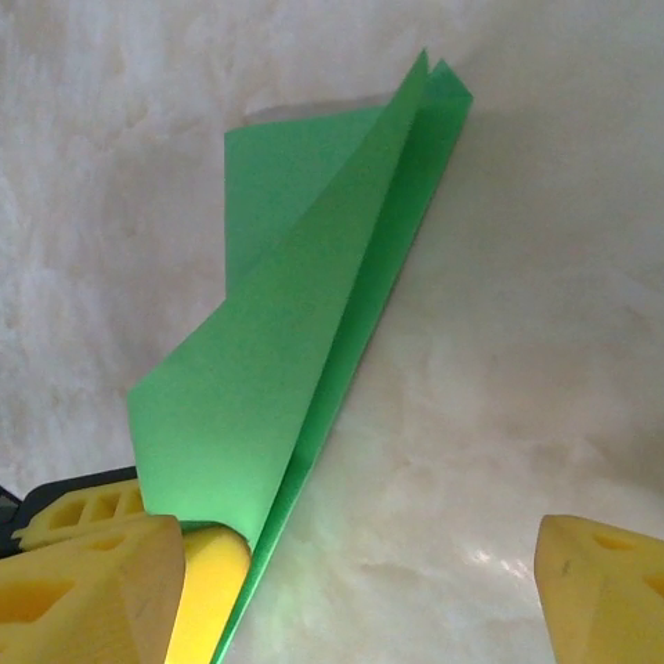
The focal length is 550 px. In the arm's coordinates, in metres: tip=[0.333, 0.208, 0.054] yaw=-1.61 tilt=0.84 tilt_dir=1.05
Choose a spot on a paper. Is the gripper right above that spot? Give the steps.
Paper: pixel (233, 415)
Where the gripper would land: (492, 479)
Offset right in the image ≈ -0.049 m
Offset up in the image ≈ 0.013 m
Image right, in the arm's axes = (cos(yaw), sin(yaw)) = (cos(-1.61), sin(-1.61)) = (-0.039, -0.999)
Image up, in the arm's axes = (-sin(yaw), cos(yaw)) = (0.999, -0.039)
Move = offset right · image right + offset up · image up = -0.049 · (-0.039, -0.999) + 0.013 · (0.999, -0.039) = (0.015, 0.048) m
New position = tip + move = (0.333, 0.208) + (0.015, 0.048) = (0.348, 0.256) m
Distance to move = √(0.015² + 0.048²) = 0.050 m
Lined up (within 0.02 m)? 0.050 ≥ 0.02, so no
